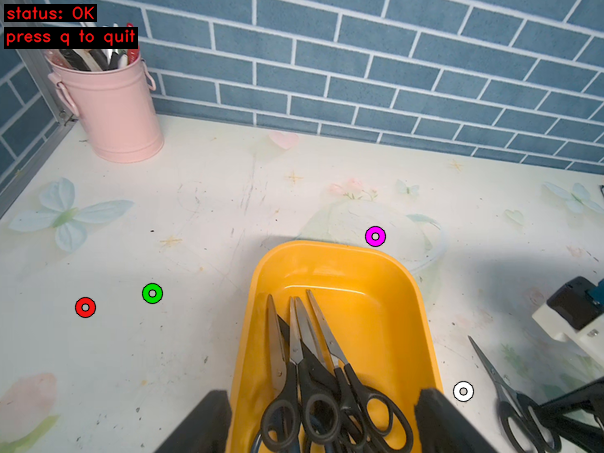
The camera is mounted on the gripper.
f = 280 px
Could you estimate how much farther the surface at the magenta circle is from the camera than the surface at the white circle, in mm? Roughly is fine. 113 mm
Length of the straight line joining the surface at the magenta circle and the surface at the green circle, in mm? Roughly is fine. 281 mm
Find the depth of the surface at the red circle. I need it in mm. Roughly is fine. 291 mm
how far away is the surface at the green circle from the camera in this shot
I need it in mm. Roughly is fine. 305 mm
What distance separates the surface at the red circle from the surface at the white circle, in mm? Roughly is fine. 398 mm
